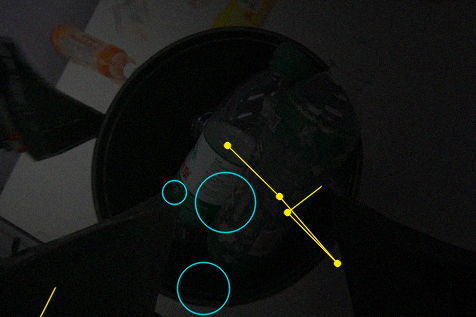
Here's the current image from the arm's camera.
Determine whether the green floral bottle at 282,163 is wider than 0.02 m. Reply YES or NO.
YES

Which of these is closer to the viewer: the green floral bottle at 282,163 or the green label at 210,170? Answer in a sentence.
The green floral bottle is closer.

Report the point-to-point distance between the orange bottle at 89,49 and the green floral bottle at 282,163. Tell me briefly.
About 0.560 m apart.

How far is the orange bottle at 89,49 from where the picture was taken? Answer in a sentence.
The orange bottle at 89,49 sits about 0.575 m away.

